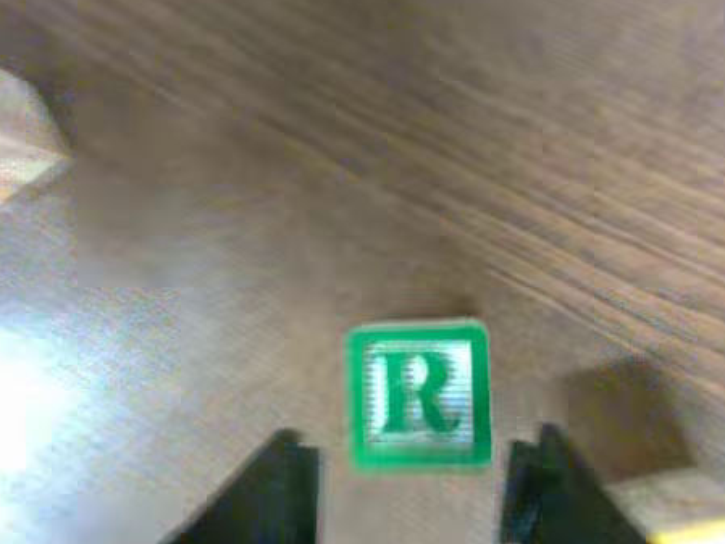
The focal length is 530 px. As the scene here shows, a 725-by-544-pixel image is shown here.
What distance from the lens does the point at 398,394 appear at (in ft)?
0.37

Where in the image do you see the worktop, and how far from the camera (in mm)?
(598, 123), 136 mm

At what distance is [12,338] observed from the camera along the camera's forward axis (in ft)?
0.53

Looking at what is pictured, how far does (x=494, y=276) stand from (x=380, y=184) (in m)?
0.04

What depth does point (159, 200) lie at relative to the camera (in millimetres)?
157

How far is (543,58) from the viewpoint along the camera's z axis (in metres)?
0.14

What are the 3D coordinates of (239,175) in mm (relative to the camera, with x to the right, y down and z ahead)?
(-35, -28, 153)

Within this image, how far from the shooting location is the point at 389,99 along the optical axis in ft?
0.48

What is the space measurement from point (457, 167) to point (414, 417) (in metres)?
0.07

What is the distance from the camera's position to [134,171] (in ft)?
0.52

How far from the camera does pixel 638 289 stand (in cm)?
13.2

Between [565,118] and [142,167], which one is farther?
[142,167]

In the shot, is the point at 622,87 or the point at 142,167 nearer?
the point at 622,87

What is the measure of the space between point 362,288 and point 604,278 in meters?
0.06

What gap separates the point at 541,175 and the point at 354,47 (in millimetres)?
64

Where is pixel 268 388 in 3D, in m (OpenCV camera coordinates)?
(-0.026, 0.033, 0.148)

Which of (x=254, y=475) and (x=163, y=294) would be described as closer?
(x=254, y=475)

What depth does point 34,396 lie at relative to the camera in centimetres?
16.1
